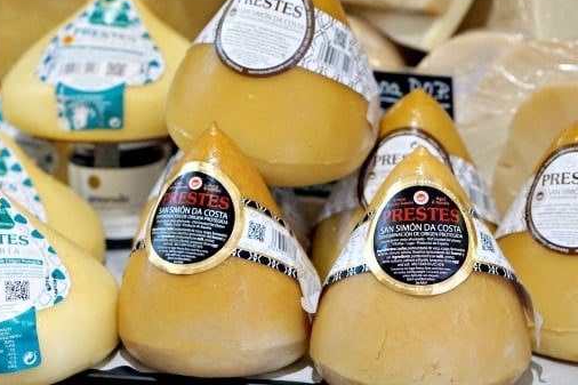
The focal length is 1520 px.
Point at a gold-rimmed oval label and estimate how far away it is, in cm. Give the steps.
Pixel: (420, 241)
Edge pixels: (391, 191), (452, 288)
Apparent span = sqrt((452 - 391)^2 + (288 - 191)^2) = 115 px
Real span: about 6.6 cm
Distance = focal length * real span / apparent span = 1520 * 6.6 / 115 = 87.2 cm
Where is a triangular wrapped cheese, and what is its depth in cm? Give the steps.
Pixel: (215, 273)
Edge pixels: (215, 125), (217, 376)
Apparent span = sqrt((217 - 215)^2 + (376 - 125)^2) = 251 px
Real span: about 14.9 cm
Distance = focal length * real span / apparent span = 1520 * 14.9 / 251 = 90.2 cm
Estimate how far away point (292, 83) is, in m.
0.947
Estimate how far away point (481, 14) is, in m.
1.241
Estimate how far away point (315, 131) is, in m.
0.950
